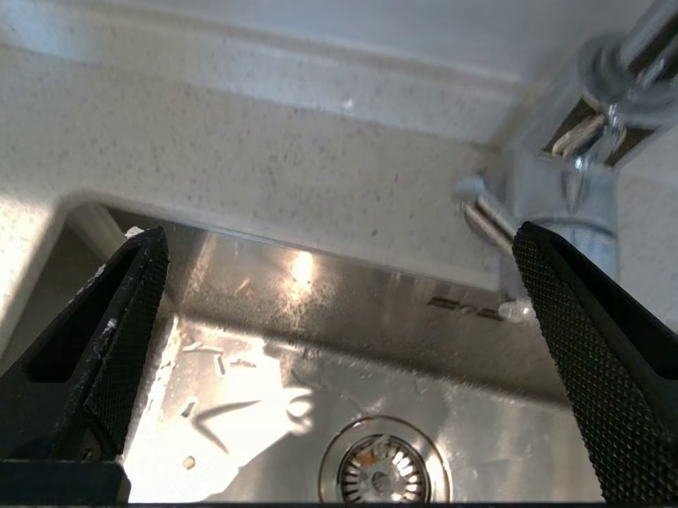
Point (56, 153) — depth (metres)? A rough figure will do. Approx. 0.29 m.
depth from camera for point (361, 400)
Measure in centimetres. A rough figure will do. Approx. 46 cm.
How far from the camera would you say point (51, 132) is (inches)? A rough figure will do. Approx. 12 in.
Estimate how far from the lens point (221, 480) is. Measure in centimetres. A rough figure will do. Approx. 42 cm.
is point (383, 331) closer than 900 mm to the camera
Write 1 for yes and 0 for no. 1
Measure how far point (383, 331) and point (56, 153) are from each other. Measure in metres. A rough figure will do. Approx. 0.28 m.
